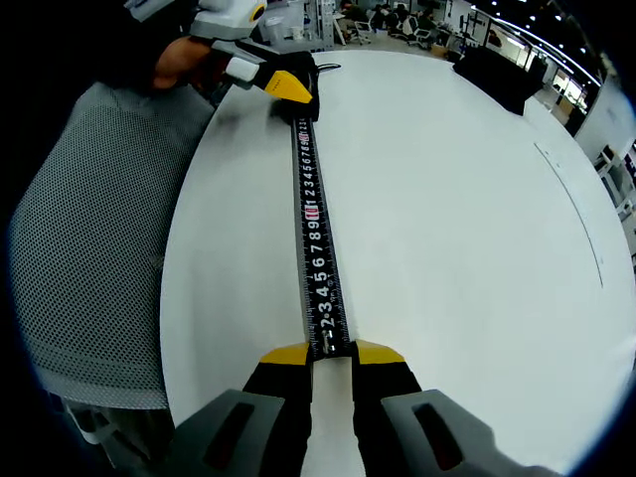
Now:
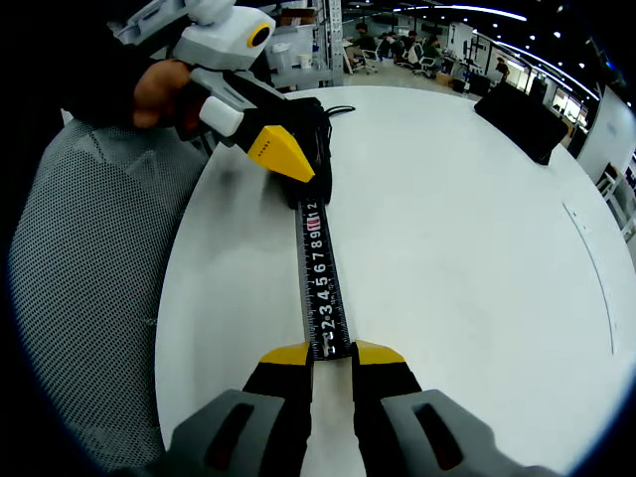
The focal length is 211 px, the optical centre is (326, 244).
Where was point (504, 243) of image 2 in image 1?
[465, 151]
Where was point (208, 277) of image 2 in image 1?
[223, 175]
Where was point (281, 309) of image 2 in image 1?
[281, 182]
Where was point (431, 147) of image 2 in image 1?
[404, 90]
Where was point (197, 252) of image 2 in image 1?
[213, 163]
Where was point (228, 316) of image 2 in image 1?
[238, 194]
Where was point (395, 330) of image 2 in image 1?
[369, 190]
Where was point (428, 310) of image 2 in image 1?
[396, 180]
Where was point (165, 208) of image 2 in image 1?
[183, 141]
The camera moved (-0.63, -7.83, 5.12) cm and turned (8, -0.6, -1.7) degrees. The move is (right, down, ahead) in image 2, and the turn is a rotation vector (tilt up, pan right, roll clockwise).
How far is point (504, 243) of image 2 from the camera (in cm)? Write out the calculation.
Same point in image 1: (465, 151)
Lens distortion: too large to triangulate
Depth by eye ~ 15.7 cm
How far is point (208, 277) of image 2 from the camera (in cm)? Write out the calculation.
Same point in image 1: (223, 175)
Lens distortion: too large to triangulate
Depth by eye ~ 16.0 cm
